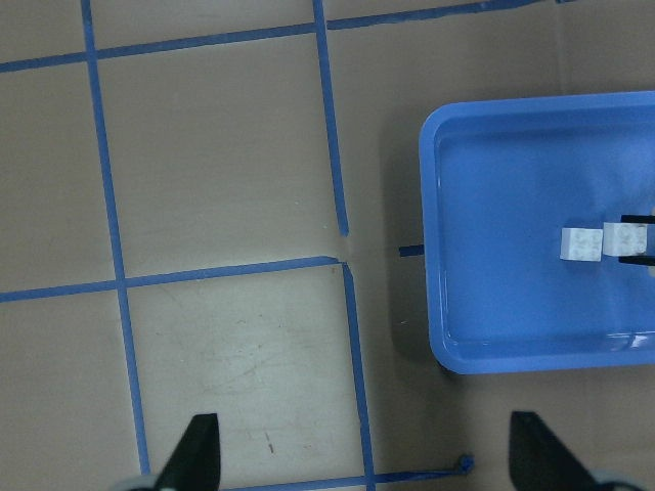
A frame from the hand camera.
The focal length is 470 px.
**Does the block at 580,242 appear on the left or right relative to the tool tip?**
Right.

**vertical gripper-frame offset to the block at 580,242?**
Up 29 mm.

**What advance is still needed to bring the fingertips level with the block at 580,242?**
Approx. 314 mm.

